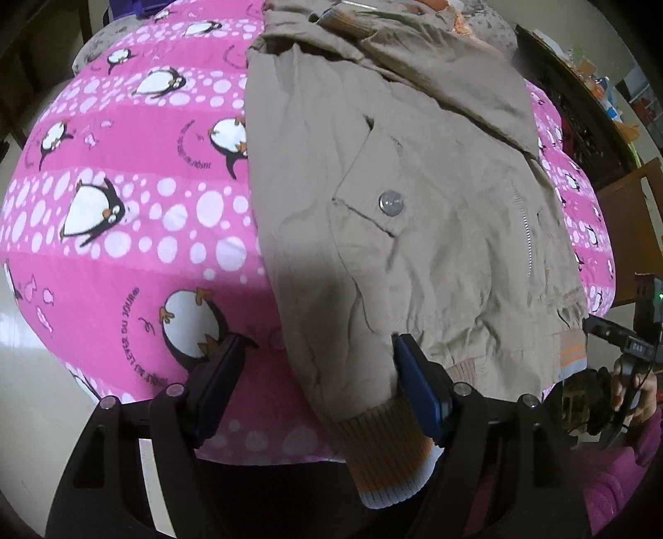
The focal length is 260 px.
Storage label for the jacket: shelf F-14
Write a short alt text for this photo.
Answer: A jacket lies on a pink penguin-print cover in front of a black robotic gripper.
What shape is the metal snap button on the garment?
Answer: The snap button is round.
distance from camera to the pink penguin cover at [124, 207]?
Answer: 12.9 cm
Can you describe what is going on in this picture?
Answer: A beige jacket with ribbed cuffs is spread over a pink fabric printed with penguins and pale dots, with black gripper jaws at the bottom and a person's hand holding a black device at the right.
Between point [143, 246] and the large beige zip jacket at [414, 199], what's closest to the camera?
Answer: point [143, 246]
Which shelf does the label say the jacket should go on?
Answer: The label says the jacket should go on shelf F-14.
